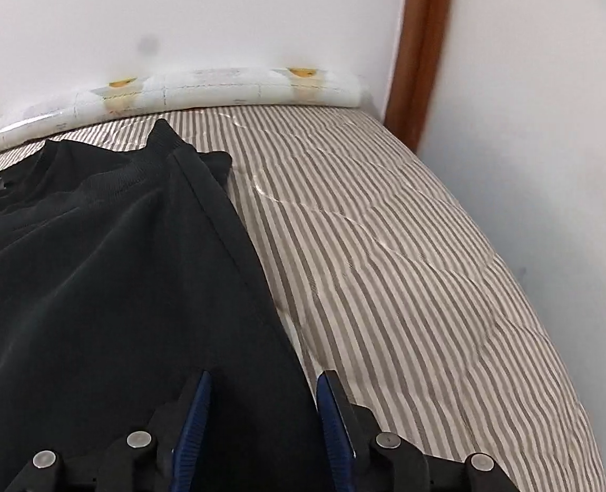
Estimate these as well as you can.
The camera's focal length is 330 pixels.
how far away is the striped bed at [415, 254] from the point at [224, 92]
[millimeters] 339
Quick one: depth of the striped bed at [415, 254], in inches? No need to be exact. 10
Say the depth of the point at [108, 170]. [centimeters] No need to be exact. 24
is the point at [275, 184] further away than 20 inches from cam No.
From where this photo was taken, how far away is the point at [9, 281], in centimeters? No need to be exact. 13
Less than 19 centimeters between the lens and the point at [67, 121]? No.
